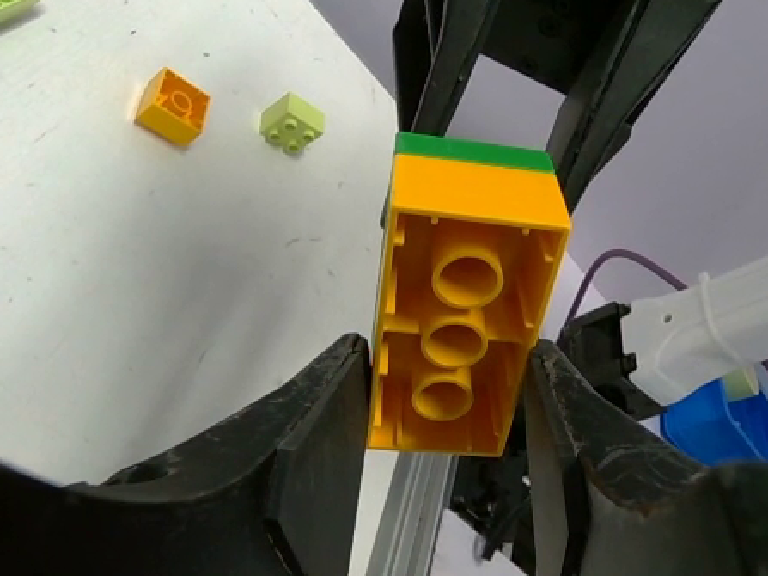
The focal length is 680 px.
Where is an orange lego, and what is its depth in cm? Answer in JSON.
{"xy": [478, 226], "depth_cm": 12.2}
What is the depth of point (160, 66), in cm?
42.4
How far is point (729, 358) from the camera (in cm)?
44.9
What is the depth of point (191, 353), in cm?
36.9
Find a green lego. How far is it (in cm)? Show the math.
Position in the image: (291, 122)
Edges: (272, 143), (310, 105)
Size in the image = sqrt((310 - 272)^2 + (143 - 105)^2) = 54 px
True size: about 3.8 cm
Depth = focal length * true size / size in the image = 680 * 3.8 / 54 = 47.9 cm
